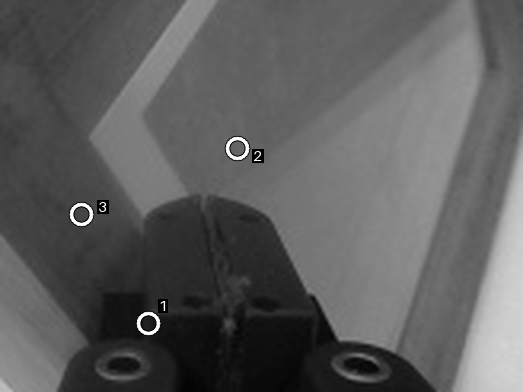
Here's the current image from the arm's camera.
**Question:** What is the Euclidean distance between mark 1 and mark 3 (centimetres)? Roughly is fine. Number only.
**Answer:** 3

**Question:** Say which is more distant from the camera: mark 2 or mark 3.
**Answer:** mark 2

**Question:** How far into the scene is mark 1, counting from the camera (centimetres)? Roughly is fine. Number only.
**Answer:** 8

